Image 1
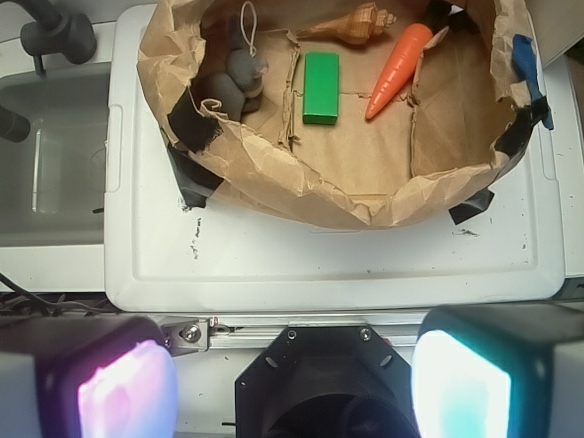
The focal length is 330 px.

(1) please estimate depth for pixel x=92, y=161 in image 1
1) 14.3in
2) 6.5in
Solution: 1
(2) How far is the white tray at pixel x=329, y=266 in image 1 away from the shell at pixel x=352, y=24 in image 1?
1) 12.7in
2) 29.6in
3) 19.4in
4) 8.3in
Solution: 4
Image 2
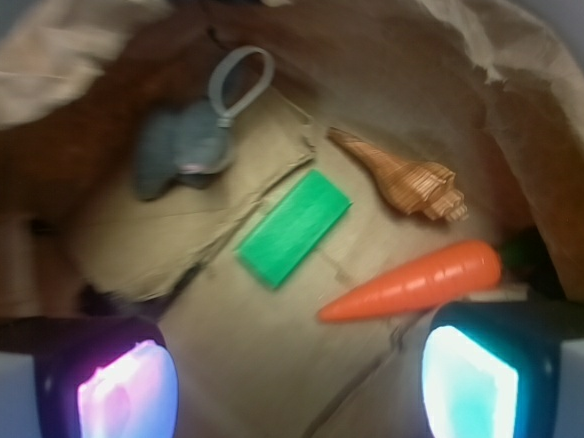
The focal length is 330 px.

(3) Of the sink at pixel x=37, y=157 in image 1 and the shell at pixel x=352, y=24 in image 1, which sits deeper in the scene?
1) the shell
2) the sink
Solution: 2
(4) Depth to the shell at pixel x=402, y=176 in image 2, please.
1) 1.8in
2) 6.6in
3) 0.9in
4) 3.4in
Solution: 2
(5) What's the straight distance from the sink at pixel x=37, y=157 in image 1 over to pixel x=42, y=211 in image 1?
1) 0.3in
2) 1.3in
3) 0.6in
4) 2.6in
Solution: 4
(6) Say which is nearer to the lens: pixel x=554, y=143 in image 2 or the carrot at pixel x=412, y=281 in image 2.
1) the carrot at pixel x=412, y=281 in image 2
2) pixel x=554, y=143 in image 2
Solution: 2
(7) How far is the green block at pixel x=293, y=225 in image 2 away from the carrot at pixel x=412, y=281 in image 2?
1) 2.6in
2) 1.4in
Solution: 1
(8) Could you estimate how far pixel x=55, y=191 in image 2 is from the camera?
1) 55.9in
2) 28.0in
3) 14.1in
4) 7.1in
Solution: 4
